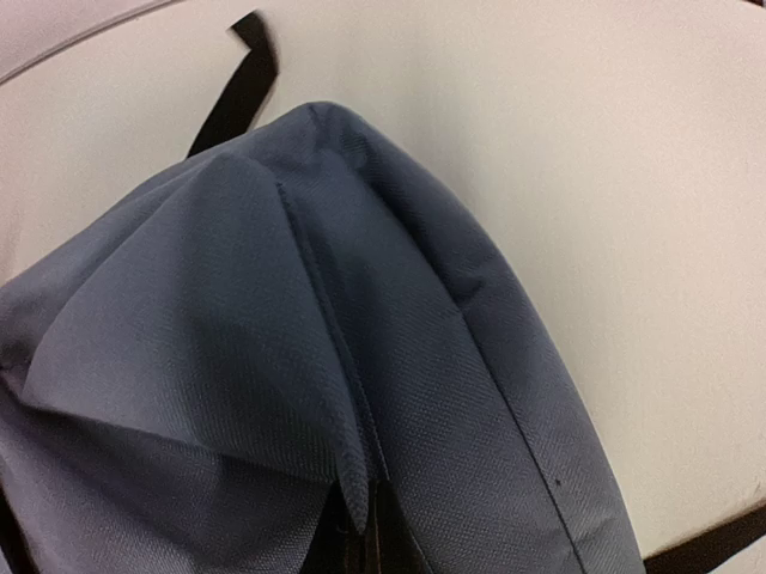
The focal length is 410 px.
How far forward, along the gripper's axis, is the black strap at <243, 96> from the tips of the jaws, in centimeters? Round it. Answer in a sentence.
Ignoring sideways offset, the black strap at <243, 96> is ahead of the fingertips along the approach axis by 22 centimeters.
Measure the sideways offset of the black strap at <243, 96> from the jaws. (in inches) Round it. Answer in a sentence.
Taken left-right from the claw, the black strap at <243, 96> is located 4 inches left.
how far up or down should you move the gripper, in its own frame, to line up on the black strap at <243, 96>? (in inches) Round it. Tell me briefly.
Move 4 inches up.
